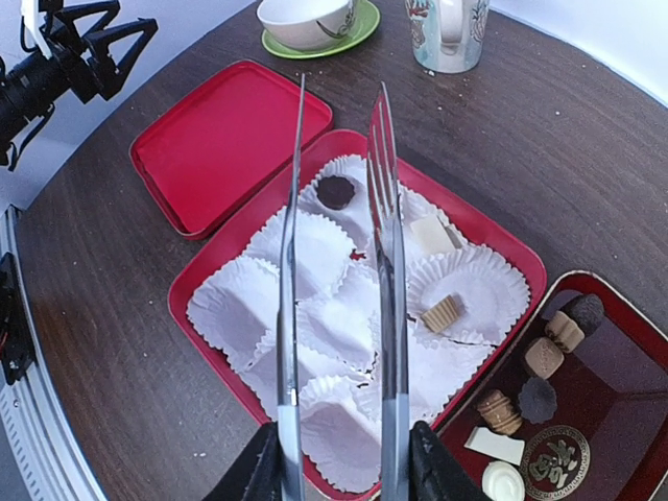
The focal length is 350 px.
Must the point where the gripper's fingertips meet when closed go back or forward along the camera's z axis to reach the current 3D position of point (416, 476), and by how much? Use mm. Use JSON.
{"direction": "back", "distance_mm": 21}

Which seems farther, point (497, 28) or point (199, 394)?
point (497, 28)

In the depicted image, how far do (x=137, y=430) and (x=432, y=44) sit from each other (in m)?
0.451

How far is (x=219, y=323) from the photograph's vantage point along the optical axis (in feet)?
0.810

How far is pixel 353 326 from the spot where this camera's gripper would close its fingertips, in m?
0.146

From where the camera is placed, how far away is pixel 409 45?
36.5 cm

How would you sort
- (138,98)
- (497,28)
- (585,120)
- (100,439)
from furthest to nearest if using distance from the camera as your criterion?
1. (138,98)
2. (497,28)
3. (585,120)
4. (100,439)

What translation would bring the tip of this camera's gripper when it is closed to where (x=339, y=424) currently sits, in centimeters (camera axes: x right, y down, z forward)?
(-0.1, 6.0, 11.9)

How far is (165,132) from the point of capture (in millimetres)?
375

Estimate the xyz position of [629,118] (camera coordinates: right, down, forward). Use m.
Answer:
(0.313, -0.140, 0.273)

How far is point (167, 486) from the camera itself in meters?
0.218

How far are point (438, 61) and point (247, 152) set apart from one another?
0.217 metres

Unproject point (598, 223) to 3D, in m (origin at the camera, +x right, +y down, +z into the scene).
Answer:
(0.216, -0.020, 0.240)

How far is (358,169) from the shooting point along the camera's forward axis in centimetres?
27.5

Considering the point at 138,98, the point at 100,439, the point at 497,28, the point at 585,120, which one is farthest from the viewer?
the point at 138,98

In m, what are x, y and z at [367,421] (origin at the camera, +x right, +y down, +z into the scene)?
(0.018, 0.108, 0.204)

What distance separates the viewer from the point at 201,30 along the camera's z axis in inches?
19.49

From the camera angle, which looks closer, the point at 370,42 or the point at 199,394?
the point at 199,394

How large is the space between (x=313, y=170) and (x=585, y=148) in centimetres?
25.4

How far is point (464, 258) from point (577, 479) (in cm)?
18.3

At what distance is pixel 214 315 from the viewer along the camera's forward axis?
0.250 meters

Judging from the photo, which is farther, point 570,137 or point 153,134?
point 153,134

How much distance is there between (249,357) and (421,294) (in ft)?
0.407

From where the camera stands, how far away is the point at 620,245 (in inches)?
9.00

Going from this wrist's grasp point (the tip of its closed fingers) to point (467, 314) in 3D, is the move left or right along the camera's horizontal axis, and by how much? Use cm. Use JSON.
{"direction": "right", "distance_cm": 8.3}

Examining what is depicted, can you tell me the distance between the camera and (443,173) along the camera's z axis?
0.286m

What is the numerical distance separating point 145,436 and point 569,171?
43.3 centimetres
